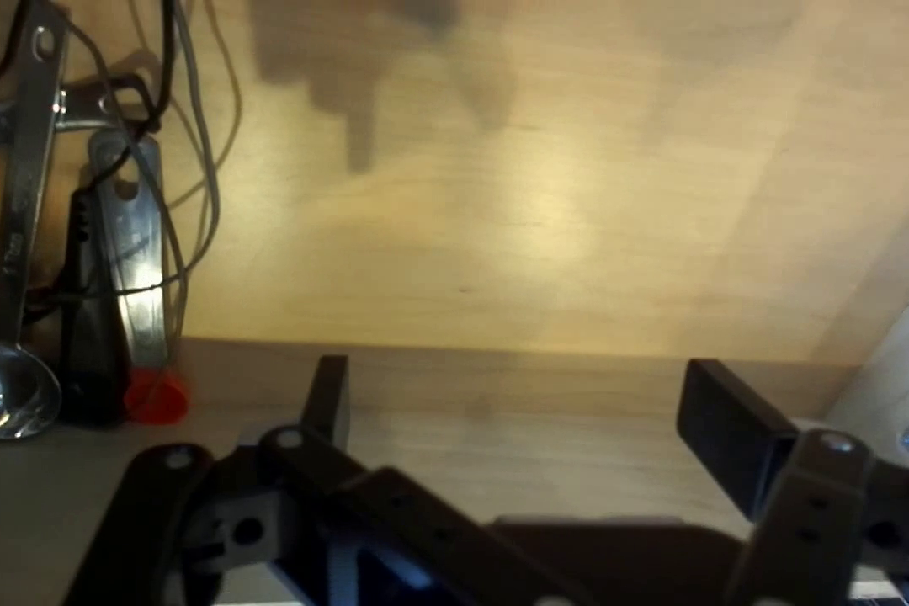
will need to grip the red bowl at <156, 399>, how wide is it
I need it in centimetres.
2.3 centimetres
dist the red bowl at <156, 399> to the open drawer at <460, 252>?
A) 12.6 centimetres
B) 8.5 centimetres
A)
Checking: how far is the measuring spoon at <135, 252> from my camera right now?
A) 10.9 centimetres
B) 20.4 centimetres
B)
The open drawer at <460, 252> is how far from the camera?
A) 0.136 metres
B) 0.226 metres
B)
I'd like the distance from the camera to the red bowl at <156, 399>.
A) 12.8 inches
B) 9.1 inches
B)
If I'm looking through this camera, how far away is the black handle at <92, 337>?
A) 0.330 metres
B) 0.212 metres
B)
